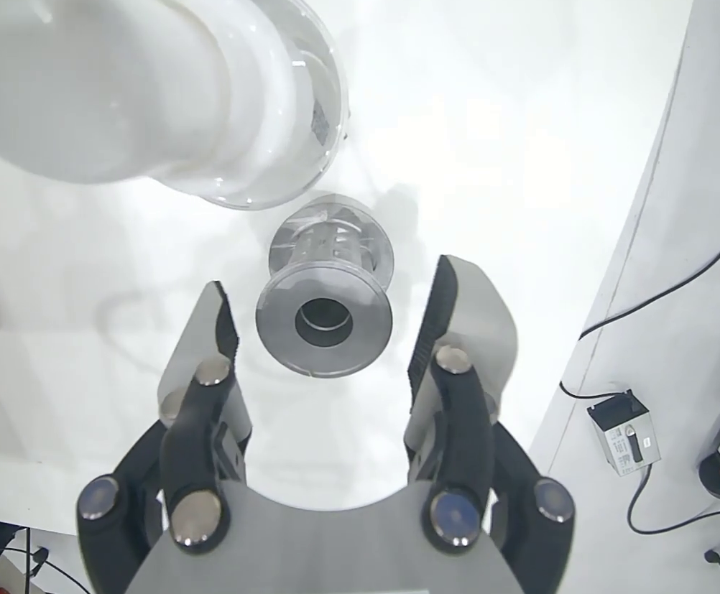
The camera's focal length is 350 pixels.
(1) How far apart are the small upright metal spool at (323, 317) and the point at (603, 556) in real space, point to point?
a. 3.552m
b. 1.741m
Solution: b
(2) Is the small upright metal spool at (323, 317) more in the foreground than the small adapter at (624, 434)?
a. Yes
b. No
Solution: a
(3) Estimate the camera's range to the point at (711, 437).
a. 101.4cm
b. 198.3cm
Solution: a
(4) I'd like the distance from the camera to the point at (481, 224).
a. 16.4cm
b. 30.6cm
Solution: a
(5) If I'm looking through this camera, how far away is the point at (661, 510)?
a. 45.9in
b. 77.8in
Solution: a
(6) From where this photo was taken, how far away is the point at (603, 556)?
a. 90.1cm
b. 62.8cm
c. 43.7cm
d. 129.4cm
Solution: d
